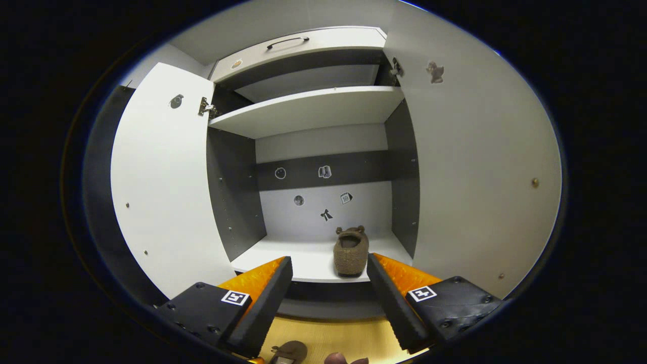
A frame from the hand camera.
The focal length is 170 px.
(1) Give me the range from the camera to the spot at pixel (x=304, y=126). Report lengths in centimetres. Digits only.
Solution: 50.0
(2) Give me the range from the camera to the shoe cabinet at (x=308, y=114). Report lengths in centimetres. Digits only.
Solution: 39.9
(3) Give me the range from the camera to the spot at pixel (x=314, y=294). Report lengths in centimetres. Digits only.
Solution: 44.4
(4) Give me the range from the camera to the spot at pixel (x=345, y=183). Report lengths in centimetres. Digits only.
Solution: 57.2
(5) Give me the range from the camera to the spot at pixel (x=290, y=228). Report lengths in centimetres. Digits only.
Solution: 61.3
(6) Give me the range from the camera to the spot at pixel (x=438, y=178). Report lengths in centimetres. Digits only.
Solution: 20.3
